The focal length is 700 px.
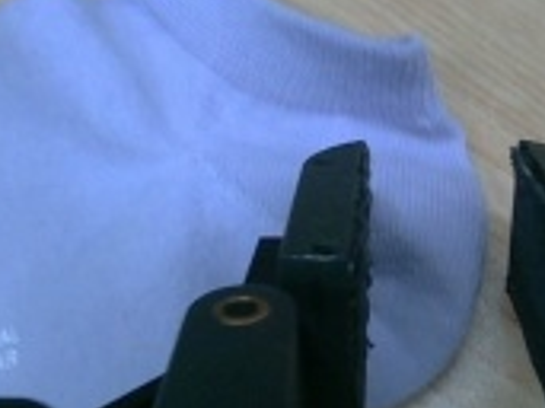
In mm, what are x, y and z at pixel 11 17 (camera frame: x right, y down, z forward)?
(-52, -38, 148)

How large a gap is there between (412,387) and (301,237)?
45 mm

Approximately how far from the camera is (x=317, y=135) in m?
0.113

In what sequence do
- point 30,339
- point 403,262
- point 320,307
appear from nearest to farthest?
point 320,307 → point 403,262 → point 30,339

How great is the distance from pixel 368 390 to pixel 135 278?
4.1 cm

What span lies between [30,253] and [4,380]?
0.074 ft

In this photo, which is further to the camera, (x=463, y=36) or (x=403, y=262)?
(x=463, y=36)

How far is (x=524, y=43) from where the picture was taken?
128mm

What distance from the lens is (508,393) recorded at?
10.6 cm

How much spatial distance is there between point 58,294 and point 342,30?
6.9 centimetres

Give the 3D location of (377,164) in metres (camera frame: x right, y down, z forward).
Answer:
(0.016, -0.006, 0.103)

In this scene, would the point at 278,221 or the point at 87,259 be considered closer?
the point at 278,221

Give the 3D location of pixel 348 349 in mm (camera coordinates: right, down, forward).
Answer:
(8, 15, 74)

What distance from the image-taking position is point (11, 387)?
11.2 cm

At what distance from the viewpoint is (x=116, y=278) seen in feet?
0.402

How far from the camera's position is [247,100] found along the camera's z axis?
132 mm

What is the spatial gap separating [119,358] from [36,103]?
0.198ft

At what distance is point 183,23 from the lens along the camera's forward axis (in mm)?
141

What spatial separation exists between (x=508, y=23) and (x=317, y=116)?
4.4 cm

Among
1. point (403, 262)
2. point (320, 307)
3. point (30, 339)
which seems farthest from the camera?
point (30, 339)

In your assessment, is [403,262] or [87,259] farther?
[87,259]

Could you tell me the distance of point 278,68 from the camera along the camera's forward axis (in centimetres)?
13.2

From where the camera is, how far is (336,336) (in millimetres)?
73
